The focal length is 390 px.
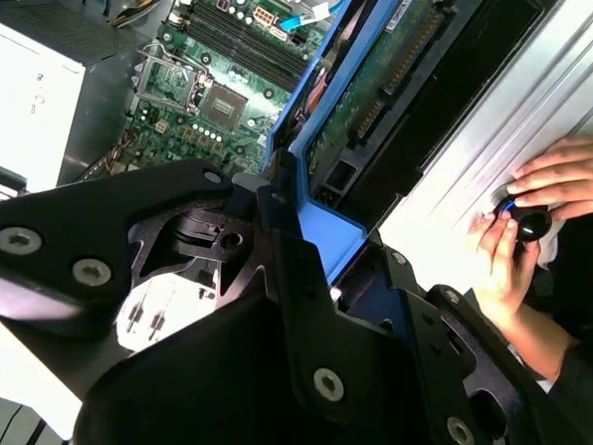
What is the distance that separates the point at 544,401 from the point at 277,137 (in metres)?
0.171

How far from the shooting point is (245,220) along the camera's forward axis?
110 millimetres

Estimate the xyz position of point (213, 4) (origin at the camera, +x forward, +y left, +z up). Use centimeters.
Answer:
(38.5, 8.2, 21.6)

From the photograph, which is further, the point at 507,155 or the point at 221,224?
the point at 507,155

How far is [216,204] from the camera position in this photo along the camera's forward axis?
106mm

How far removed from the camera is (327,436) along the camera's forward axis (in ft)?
0.203

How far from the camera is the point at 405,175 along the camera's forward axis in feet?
0.432

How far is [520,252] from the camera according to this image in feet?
1.677

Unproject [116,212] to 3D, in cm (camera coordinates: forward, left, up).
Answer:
(8.1, 3.7, 0.2)

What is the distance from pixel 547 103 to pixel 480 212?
0.495 ft

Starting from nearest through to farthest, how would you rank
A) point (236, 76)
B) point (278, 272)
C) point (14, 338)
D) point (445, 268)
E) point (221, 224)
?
1. point (14, 338)
2. point (278, 272)
3. point (221, 224)
4. point (236, 76)
5. point (445, 268)

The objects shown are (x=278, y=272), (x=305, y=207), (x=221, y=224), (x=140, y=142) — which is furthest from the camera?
(x=140, y=142)

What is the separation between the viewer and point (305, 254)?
3.71 inches

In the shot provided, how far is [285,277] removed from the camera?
0.084 m

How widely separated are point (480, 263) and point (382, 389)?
485 mm

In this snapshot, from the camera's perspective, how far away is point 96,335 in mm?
67

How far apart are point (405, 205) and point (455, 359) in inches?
17.61

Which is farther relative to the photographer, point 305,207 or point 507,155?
point 507,155

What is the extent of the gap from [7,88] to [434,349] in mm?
346

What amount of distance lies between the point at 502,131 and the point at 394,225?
17.2 cm

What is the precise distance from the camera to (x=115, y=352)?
0.068 metres

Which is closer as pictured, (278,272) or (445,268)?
(278,272)

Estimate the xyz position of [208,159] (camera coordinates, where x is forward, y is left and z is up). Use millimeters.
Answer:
(470, 106, 75)
